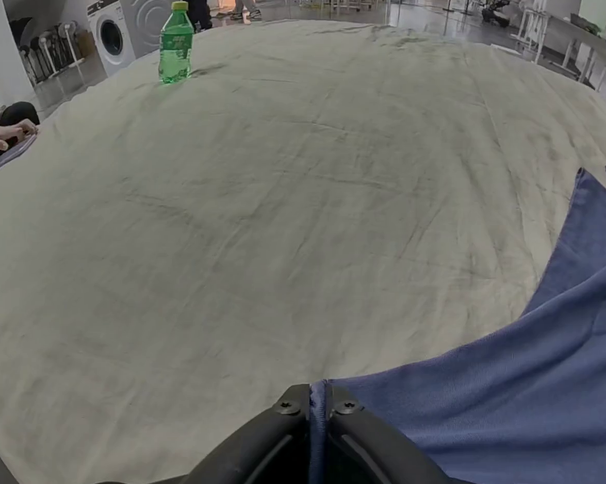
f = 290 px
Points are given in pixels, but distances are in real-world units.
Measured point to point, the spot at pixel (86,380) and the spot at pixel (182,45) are 529 millimetres apart.
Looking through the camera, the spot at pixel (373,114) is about 305 millimetres away.
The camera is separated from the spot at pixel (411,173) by 233 millimetres.
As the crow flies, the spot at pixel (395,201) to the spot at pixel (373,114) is 148 millimetres.
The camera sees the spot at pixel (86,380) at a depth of 135 millimetres.
